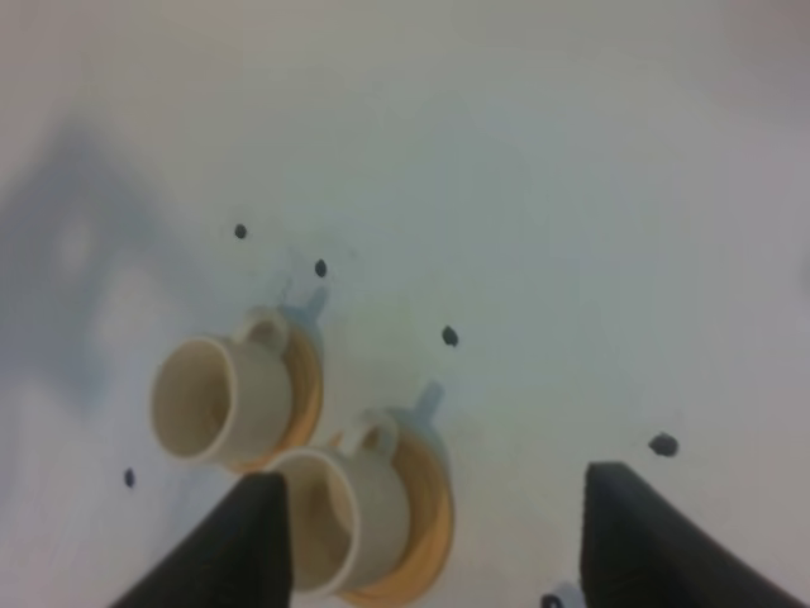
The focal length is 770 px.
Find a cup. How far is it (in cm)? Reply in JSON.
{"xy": [220, 389], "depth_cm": 36.7}
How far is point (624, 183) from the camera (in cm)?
28.4
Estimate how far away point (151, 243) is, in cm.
42.3
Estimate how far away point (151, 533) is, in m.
0.387
